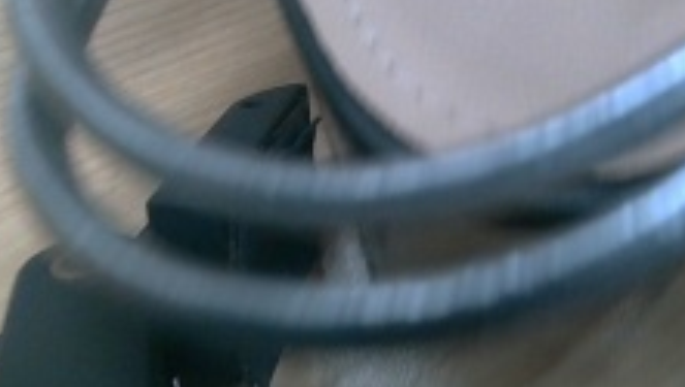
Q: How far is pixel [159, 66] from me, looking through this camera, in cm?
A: Maybe 12.6 centimetres.
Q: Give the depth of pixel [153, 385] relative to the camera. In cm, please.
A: The depth is 6.0 centimetres.
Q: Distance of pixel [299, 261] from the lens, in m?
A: About 0.089 metres.
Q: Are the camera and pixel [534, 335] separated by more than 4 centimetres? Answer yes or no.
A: yes
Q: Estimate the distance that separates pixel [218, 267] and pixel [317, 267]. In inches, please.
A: approx 0.8 inches
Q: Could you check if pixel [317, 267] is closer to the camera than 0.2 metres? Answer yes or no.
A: yes
